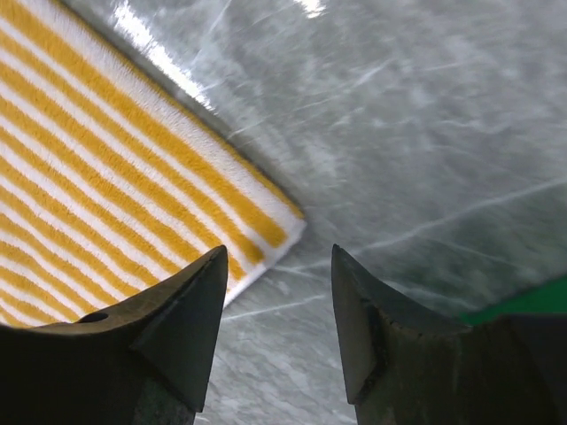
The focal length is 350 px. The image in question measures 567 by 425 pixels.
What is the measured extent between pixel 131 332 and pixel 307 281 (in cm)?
13.3

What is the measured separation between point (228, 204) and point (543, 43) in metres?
0.146

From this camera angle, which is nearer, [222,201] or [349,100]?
[349,100]

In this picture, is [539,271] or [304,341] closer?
[539,271]

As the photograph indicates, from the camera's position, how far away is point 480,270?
0.556 ft

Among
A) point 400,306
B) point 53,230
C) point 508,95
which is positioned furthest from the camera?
point 53,230

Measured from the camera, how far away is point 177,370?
8.3cm

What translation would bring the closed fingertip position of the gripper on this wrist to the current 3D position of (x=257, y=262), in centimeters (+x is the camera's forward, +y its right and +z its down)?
(3.7, -1.2, 0.9)

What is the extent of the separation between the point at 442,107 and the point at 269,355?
0.168 meters

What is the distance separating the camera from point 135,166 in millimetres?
168

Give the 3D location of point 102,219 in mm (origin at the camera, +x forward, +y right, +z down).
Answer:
(183, -99, 4)

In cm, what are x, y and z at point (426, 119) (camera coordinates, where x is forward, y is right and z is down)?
(14.7, 5.8, -3.8)

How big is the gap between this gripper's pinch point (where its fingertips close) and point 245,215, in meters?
0.034

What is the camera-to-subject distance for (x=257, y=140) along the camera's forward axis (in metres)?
0.163

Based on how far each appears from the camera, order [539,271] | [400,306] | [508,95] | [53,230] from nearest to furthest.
[400,306]
[508,95]
[539,271]
[53,230]

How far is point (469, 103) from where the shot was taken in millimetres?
142

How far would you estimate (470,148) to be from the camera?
0.149m

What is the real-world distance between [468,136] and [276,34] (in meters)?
0.091

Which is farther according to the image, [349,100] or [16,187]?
[16,187]

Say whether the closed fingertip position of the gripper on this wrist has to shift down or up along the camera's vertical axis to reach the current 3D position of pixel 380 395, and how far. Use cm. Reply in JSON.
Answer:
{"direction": "down", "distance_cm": 1.8}

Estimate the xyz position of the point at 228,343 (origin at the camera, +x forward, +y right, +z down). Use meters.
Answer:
(0.216, -0.039, 0.082)

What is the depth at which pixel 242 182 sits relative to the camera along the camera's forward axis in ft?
0.557

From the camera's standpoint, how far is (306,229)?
0.177m

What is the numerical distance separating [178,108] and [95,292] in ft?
0.399

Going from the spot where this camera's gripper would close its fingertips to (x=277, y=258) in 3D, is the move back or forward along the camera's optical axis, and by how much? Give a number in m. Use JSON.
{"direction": "forward", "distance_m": 0.037}

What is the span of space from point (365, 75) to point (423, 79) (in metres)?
0.023

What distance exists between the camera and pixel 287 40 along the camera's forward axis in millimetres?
144
